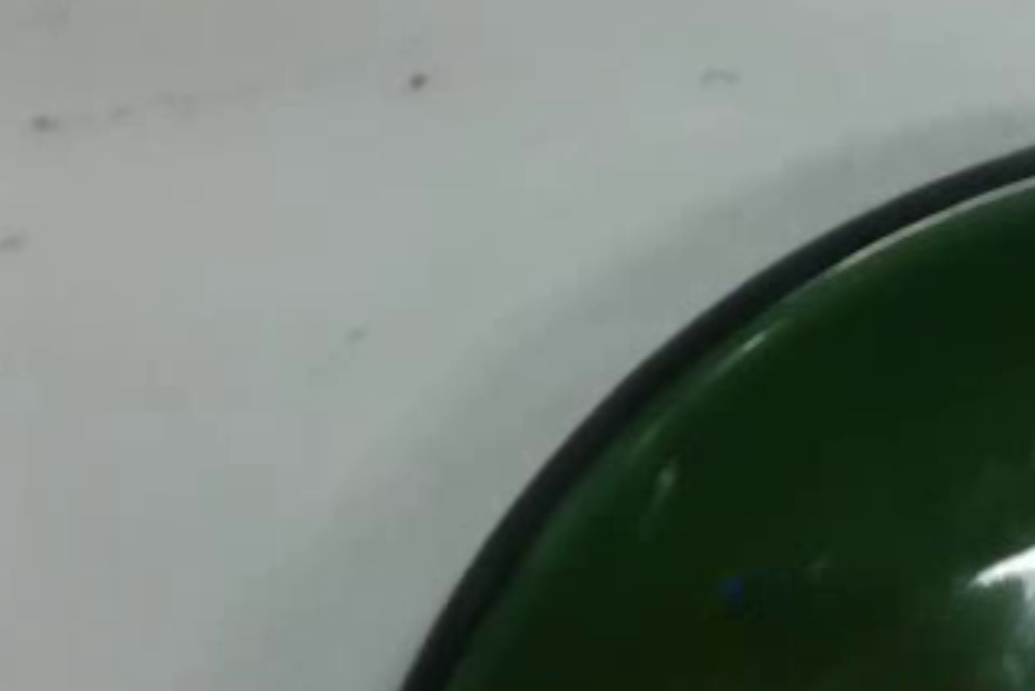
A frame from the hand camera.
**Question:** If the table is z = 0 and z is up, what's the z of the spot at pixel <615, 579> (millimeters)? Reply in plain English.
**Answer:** The spot at pixel <615, 579> is 24mm above the table.

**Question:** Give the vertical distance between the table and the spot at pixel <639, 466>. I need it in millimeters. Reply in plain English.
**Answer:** Measured up from the table, the spot at pixel <639, 466> is at 30mm.

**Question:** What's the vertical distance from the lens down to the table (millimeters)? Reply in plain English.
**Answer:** The lens's height over the table is 231mm.

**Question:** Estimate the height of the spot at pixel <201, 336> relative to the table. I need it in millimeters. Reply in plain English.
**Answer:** The spot at pixel <201, 336> is 0mm above the table.

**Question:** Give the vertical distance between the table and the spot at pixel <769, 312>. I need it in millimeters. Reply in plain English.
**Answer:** Measured up from the table, the spot at pixel <769, 312> is at 33mm.

